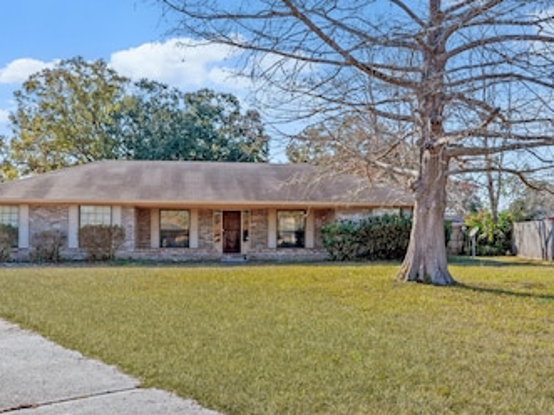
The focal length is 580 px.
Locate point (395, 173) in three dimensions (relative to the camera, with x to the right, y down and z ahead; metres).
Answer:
(2.67, -0.76, 13.37)

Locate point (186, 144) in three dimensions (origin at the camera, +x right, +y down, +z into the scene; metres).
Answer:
(-5.03, -3.43, 32.39)

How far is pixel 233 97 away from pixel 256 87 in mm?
25448

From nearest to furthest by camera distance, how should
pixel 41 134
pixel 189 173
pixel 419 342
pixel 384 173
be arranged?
pixel 419 342, pixel 384 173, pixel 189 173, pixel 41 134

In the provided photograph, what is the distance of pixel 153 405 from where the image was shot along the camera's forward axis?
4.07 meters

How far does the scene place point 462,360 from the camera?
5.59 metres

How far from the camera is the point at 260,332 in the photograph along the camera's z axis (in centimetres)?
681

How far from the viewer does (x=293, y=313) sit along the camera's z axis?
8278 millimetres

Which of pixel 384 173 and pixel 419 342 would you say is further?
pixel 384 173

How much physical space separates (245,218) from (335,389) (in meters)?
18.1

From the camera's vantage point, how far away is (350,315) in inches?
326

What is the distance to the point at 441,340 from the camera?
21.5ft

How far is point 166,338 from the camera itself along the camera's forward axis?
249 inches

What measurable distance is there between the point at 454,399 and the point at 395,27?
772 centimetres

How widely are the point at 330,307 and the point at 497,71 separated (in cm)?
509

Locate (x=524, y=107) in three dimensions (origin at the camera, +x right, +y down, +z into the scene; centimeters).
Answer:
(432, -172, 1049)

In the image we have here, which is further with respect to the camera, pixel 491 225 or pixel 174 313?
pixel 491 225

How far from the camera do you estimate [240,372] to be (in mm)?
4942

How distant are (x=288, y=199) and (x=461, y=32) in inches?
450

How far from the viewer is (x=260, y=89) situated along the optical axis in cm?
1047

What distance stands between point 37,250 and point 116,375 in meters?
16.4

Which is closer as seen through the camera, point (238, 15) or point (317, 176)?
point (238, 15)

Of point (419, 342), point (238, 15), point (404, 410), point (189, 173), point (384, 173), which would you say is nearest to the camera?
point (404, 410)
